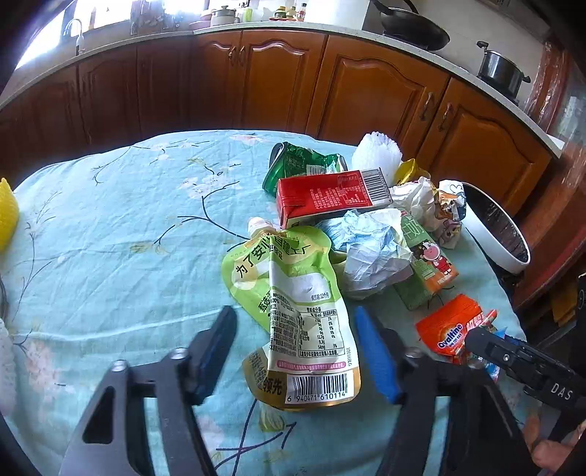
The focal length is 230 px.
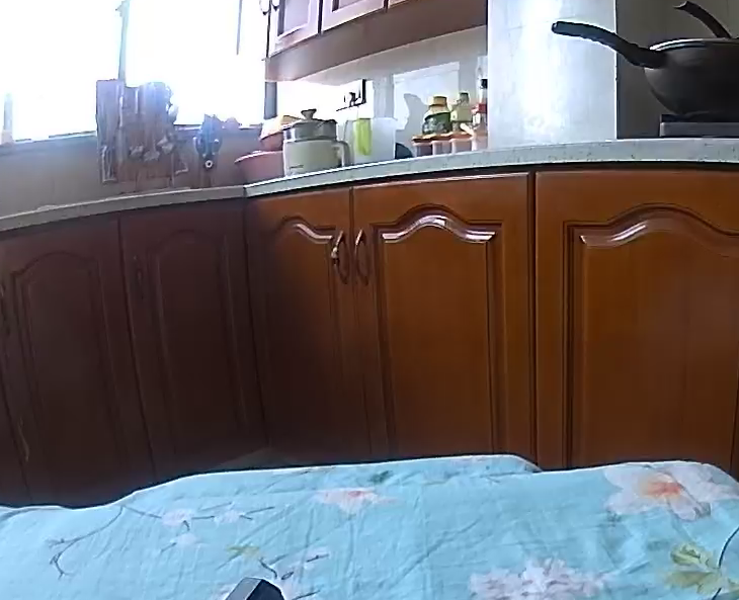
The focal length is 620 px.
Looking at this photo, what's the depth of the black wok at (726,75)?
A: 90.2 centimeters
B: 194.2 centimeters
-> A
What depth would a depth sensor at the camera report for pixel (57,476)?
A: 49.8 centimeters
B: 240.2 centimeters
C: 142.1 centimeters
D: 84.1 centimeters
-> C
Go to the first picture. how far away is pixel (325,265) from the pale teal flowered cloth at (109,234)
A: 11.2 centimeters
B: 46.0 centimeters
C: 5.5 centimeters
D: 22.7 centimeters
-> D
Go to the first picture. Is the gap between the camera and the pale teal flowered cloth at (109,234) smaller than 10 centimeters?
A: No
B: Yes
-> A
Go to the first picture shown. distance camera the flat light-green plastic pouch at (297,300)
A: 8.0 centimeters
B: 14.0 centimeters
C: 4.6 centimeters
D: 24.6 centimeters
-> B
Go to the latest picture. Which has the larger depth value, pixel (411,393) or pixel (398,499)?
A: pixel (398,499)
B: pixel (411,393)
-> B
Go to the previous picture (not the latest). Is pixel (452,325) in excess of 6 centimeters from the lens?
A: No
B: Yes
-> B
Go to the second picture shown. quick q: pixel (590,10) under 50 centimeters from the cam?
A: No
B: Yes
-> A
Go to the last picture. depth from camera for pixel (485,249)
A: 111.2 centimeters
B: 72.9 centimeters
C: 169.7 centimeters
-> A
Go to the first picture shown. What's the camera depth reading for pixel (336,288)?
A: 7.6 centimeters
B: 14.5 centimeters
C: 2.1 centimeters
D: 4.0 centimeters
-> B
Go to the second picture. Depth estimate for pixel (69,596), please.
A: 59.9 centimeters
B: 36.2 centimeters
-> B
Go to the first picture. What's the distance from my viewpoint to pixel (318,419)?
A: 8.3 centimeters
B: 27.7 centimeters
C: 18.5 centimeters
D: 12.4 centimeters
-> D
